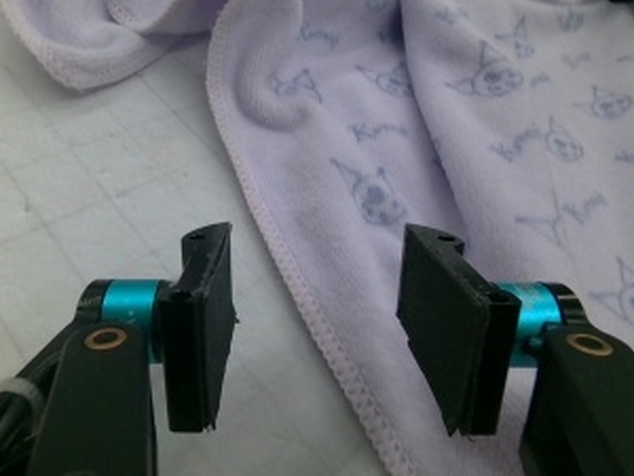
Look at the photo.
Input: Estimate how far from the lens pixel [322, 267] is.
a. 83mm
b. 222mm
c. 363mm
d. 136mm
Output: d
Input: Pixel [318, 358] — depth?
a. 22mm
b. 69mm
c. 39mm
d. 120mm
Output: d
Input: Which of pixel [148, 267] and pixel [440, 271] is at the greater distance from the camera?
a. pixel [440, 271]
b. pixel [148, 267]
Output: b
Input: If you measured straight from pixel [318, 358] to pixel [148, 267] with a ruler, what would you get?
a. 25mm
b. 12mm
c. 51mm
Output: c
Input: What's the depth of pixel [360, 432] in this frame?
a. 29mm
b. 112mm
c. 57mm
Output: b
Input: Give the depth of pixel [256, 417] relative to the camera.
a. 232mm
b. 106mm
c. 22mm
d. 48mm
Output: b
